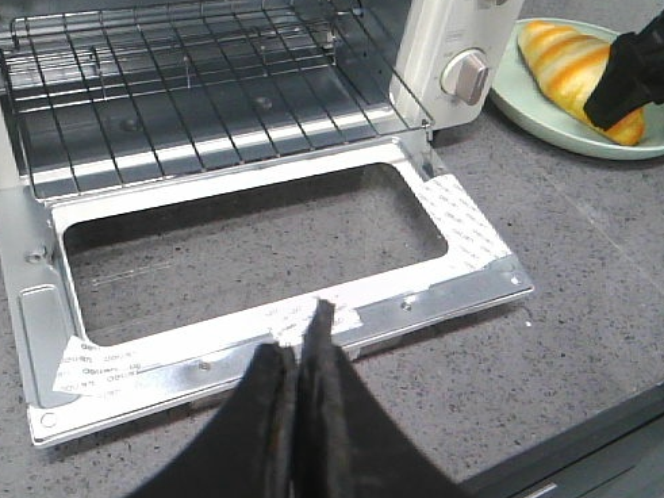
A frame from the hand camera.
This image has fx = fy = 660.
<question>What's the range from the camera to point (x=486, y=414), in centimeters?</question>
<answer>Roughly 37.7 cm.</answer>
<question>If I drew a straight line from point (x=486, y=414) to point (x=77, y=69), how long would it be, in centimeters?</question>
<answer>Roughly 37.7 cm.</answer>
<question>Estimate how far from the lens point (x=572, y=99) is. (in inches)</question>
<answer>Roughly 22.4 in.</answer>
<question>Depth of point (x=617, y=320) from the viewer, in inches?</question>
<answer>Roughly 17.3 in.</answer>
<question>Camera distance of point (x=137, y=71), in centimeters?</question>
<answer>Roughly 50.3 cm.</answer>
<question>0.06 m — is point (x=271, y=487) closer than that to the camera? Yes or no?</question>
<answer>No.</answer>
